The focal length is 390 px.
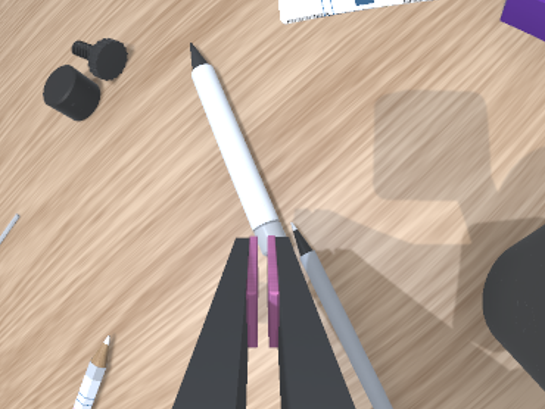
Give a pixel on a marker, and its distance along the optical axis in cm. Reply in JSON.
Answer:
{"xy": [234, 152], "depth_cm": 16.6}

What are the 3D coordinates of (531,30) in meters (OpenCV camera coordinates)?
(0.128, -0.082, 0.148)

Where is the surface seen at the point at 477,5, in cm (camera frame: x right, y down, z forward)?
(10.6, -9.9, 16.1)

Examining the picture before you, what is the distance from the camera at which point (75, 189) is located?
201mm

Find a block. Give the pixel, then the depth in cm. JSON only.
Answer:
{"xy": [544, 6], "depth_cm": 12.9}

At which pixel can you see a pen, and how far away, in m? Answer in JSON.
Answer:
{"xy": [355, 353], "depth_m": 0.143}

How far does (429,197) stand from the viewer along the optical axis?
6.03 inches

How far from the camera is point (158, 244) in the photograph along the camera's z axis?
0.593ft

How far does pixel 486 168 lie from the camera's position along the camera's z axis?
5.84 inches

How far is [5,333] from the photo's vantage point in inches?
7.80

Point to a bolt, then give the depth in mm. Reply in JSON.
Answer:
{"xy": [102, 58], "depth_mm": 189}

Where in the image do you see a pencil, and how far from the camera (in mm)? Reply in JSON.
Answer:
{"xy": [83, 406], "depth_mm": 166}

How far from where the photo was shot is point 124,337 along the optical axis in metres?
0.177

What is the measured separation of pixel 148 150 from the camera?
0.192 meters

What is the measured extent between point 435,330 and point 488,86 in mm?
110

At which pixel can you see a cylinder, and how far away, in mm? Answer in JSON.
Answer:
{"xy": [71, 93], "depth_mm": 185}

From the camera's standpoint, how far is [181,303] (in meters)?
0.172
